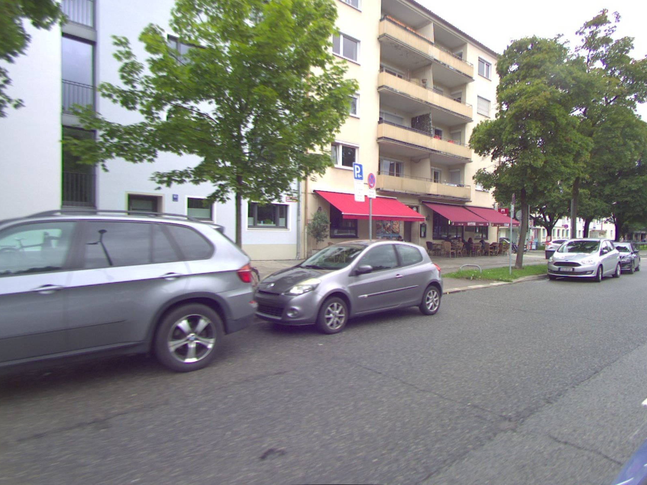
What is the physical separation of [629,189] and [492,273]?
1424 inches

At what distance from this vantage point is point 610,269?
15039 millimetres

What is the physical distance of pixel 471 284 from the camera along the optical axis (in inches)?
512

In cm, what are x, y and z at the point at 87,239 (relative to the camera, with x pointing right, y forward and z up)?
(-239, 417, 3)

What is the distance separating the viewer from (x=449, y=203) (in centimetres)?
2617

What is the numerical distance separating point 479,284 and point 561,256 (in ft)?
14.2

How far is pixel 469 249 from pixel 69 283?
80.5 ft

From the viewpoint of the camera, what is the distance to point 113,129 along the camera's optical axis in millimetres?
8057

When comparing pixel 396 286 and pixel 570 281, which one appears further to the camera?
pixel 570 281

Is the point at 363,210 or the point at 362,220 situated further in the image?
the point at 362,220

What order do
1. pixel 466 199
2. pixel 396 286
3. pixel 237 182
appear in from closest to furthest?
pixel 396 286, pixel 237 182, pixel 466 199

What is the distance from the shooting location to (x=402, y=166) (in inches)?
1007

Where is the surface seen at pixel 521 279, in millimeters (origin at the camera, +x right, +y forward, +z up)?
(7289, 14459, -1295)

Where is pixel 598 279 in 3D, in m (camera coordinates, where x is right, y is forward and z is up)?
(10.18, 14.49, -1.33)

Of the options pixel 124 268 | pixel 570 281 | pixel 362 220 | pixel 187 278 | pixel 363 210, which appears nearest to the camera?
pixel 124 268

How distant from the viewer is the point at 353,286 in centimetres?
668

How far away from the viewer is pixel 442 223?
96.8 feet

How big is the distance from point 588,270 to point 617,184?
117ft

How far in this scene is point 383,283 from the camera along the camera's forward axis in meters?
7.04

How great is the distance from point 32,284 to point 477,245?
25501mm

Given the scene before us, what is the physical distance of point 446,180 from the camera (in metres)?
28.4

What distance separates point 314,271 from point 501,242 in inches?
958

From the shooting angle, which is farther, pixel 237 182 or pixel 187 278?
pixel 237 182
